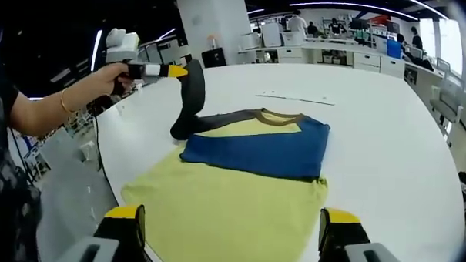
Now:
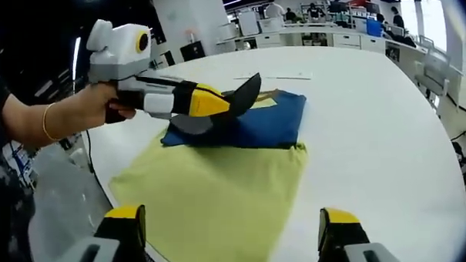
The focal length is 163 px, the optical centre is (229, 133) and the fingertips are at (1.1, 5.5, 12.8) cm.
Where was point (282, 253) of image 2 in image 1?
out of view
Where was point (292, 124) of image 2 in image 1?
[315, 155]
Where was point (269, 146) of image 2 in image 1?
[291, 177]
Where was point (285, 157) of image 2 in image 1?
[306, 190]
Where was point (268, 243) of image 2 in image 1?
out of view
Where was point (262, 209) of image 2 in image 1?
[278, 240]
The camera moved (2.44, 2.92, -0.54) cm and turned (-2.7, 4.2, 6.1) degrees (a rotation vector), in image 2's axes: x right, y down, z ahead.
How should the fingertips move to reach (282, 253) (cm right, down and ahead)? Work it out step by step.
Match in image 1: out of view, so can't triangulate
Depth by eye: about 13.6 cm
Right of the camera: about 5.8 cm
Down from the camera: about 13.2 cm
Offset = (right, down, depth) - fingertips = (5.8, 13.2, 13.6) - (1.1, 5.5, 12.8) = (4.7, 7.7, 0.8) cm
Between the fingers? no
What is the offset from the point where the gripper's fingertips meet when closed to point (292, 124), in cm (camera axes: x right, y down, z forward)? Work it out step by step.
Match in image 1: (315, 155)
Lens distortion: too large to triangulate
Depth by eye: about 28.9 cm
Right of the camera: about 11.8 cm
Down from the camera: about -1.6 cm
Offset = (right, down, depth) - fingertips = (11.8, -1.6, 28.9) - (1.1, 5.5, 12.8) = (10.7, -7.1, 16.1) cm
Between the fingers? no
